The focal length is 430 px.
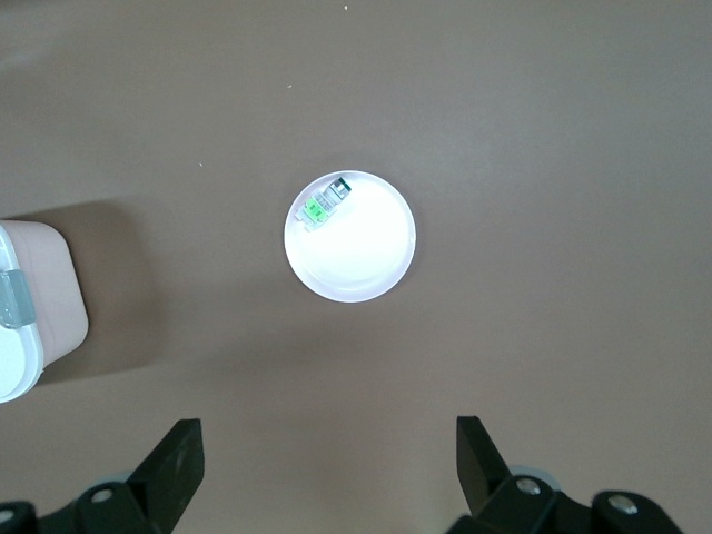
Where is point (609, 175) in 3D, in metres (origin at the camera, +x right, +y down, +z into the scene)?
(0.350, -0.131, 0.597)

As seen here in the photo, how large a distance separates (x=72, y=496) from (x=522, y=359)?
74.4 centimetres

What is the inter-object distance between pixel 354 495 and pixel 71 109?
71.4 centimetres

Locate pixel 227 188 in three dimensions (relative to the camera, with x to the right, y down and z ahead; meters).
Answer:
(-0.188, -0.115, 0.618)

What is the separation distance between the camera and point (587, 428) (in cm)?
64.6

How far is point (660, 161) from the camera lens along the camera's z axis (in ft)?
1.944

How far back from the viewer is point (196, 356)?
2.140ft

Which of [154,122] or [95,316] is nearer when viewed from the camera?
[154,122]

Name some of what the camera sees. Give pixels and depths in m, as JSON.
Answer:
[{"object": "pink plate", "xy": [367, 268], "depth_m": 0.622}]

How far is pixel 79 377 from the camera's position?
2.176 feet

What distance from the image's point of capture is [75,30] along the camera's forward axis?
1.957 ft

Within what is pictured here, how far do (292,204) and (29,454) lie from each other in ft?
1.919

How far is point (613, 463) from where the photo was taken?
0.652 m

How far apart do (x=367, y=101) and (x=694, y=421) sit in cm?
67.4

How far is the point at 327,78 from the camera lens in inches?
23.38

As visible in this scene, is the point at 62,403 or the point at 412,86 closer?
the point at 412,86

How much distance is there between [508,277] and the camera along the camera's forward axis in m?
0.621
